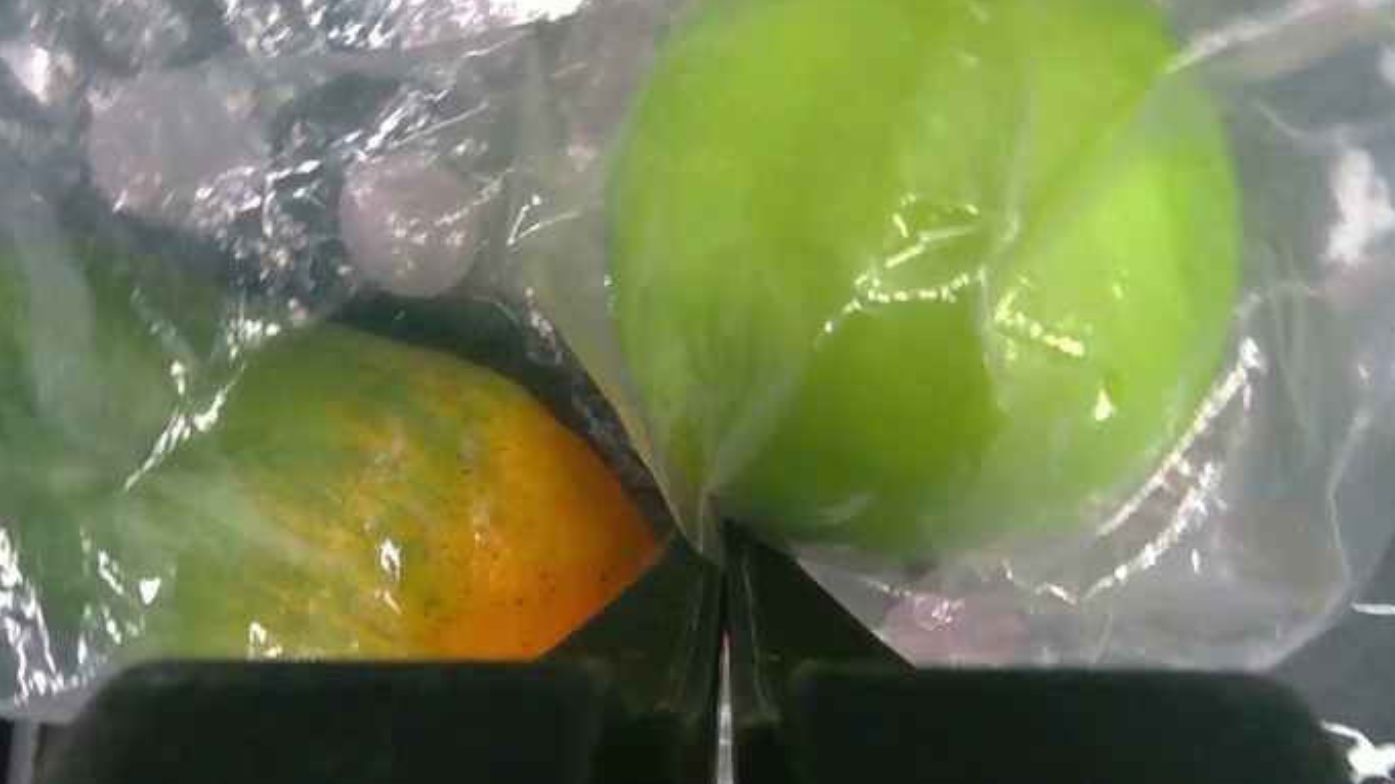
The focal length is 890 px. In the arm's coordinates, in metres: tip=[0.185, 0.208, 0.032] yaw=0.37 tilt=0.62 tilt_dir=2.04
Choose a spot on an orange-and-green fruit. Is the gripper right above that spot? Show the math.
Orange-and-green fruit: pixel (379, 508)
Going straight down, the gripper lands at: (731, 473)
Offset right in the image: about -0.049 m
Offset up in the image: about 0.006 m (as if seen from straight overhead; perspective puts the point's pixel below the landing spot)
Image right, in the arm's axes = (cos(yaw), sin(yaw)) = (cos(0.37), sin(0.37)) = (0.932, 0.362)
Image up, in the arm's axes = (-sin(yaw), cos(yaw)) = (-0.362, 0.932)
Move = offset right * image right + offset up * image up = -0.049 * (0.932, 0.362) + 0.006 * (-0.362, 0.932) = (-0.048, -0.012) m
Goal = tip + move = (0.185, 0.208) + (-0.048, -0.012) = (0.137, 0.196) m
Distance to move = sqrt((-0.048)^2 + (-0.012)^2) = 0.049 m
Lined up (within 0.02 m)? 0.049 >= 0.02, so no
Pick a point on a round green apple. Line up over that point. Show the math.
Round green apple: pixel (922, 232)
Going straight down, the gripper lands at: (731, 473)
Offset right in the image: about 0.026 m
Offset up in the image: about 0.048 m
Image right, in the arm's axes = (cos(yaw), sin(yaw)) = (cos(0.37), sin(0.37)) = (0.932, 0.362)
Image up, in the arm's axes = (-sin(yaw), cos(yaw)) = (-0.362, 0.932)
Move = offset right * image right + offset up * image up = 0.026 * (0.932, 0.362) + 0.048 * (-0.362, 0.932) = (0.007, 0.054) m
Goal = tip + move = (0.185, 0.208) + (0.007, 0.054) = (0.192, 0.262) m
Distance to move = sqrt(0.007^2 + 0.054^2) = 0.054 m
Already lined up (within 0.02 m)? 0.054 >= 0.02, so no
